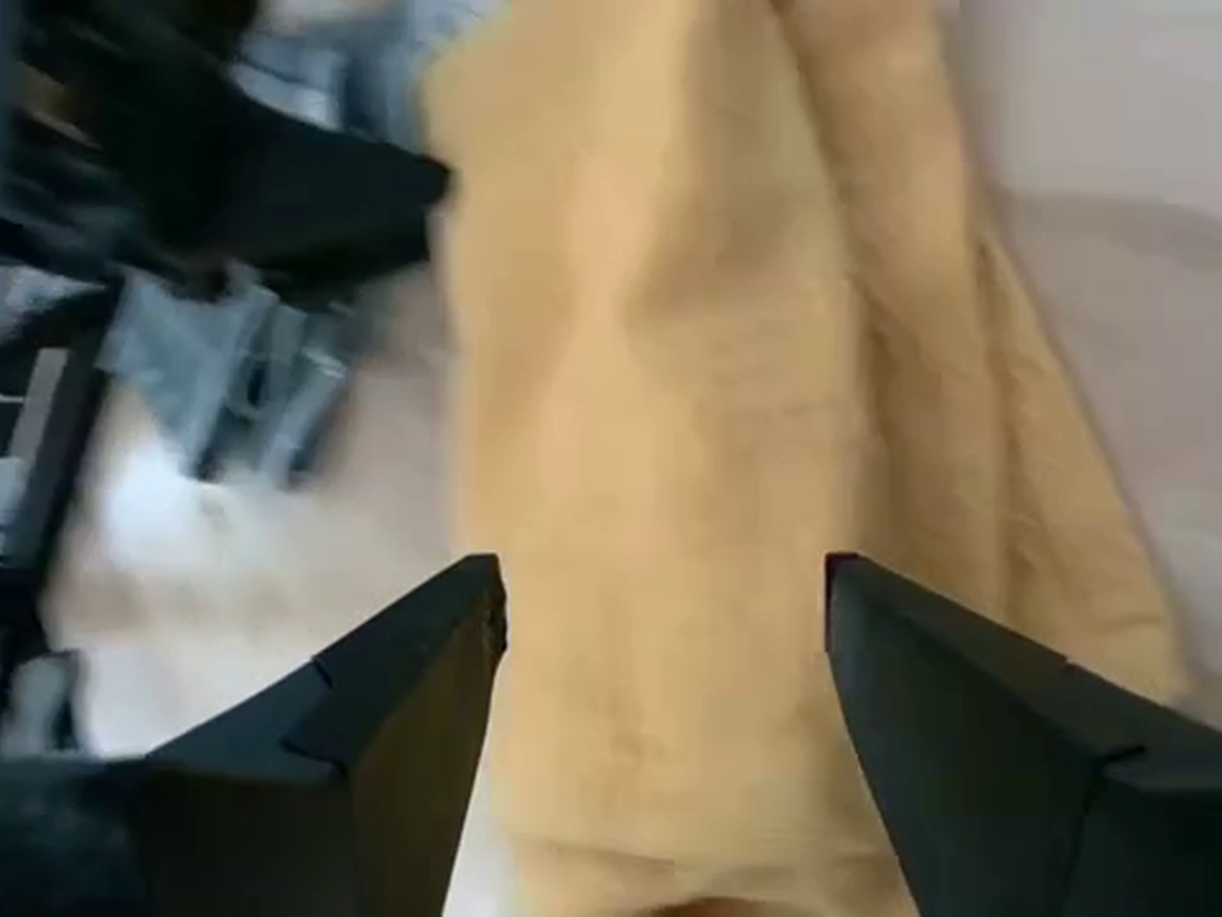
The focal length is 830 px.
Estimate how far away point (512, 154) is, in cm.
22.7
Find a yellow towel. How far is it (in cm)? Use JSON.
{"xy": [721, 459], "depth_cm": 17.4}
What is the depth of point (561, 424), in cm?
20.7
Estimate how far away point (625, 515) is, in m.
0.189
